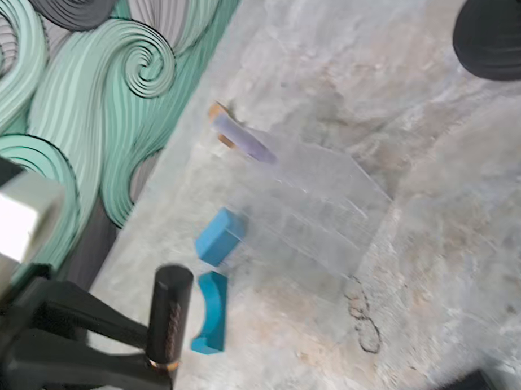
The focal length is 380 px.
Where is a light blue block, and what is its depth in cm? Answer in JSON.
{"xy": [223, 233], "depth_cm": 39.9}
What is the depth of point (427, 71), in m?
0.310
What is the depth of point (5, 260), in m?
0.179
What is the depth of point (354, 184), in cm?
32.5
